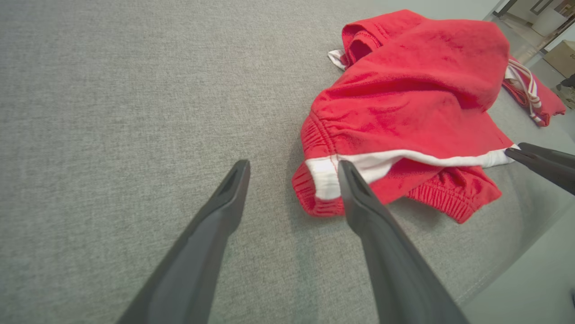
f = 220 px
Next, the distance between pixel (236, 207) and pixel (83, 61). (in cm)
14.9 centimetres
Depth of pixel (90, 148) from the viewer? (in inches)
4.4 inches
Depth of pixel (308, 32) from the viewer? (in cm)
24.0 centimetres
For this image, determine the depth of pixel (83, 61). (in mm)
136 millimetres
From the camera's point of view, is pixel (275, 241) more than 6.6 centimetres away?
yes
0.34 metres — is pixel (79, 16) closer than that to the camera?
yes
